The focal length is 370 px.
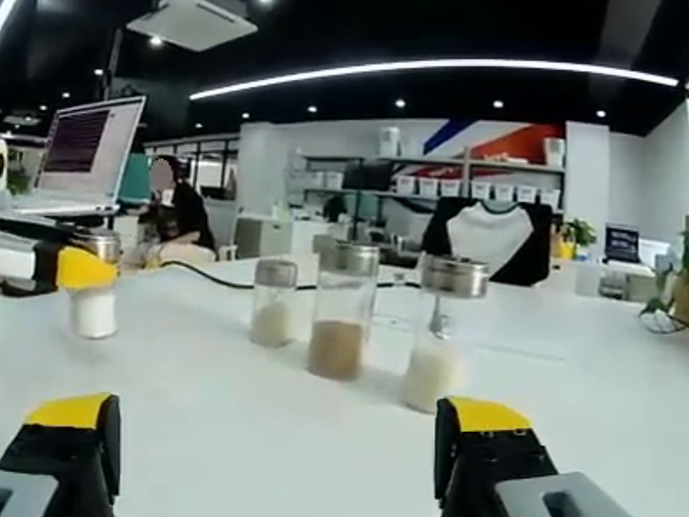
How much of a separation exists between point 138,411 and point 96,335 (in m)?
0.085

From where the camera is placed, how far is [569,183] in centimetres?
419.6

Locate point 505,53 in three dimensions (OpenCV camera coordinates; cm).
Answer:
(190.7, -219.7, 337.4)

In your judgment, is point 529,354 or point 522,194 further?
point 522,194

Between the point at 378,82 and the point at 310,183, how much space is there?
188.3 cm

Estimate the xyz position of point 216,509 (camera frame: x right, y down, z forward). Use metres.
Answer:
(-0.057, 0.128, 0.146)

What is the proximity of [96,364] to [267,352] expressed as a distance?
0.172 metres

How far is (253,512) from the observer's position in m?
0.150

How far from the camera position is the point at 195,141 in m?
5.277

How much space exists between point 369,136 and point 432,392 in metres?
5.575

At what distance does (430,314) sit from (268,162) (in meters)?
5.657

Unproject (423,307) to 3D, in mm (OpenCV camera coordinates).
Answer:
(63, 38, 286)

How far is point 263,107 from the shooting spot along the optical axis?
5561 millimetres

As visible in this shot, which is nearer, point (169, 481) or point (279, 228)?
point (169, 481)

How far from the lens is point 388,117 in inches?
213.08

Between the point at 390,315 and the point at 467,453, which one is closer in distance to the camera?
the point at 467,453

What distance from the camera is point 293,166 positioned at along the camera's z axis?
569.4cm

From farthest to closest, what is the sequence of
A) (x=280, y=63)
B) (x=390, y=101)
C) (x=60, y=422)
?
(x=390, y=101)
(x=280, y=63)
(x=60, y=422)

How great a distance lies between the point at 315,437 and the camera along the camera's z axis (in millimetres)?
230

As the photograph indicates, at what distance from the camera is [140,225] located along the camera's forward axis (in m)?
2.007

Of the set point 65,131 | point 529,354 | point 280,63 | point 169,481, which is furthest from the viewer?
point 280,63

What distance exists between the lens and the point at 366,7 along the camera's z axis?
114.03 inches
